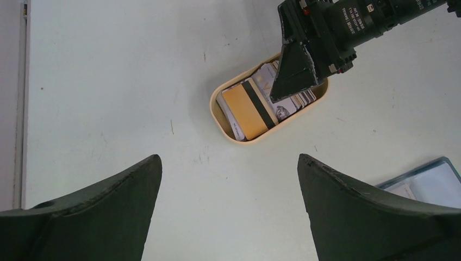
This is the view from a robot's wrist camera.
distance, fingertips to the card holder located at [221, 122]:
21.6 centimetres.
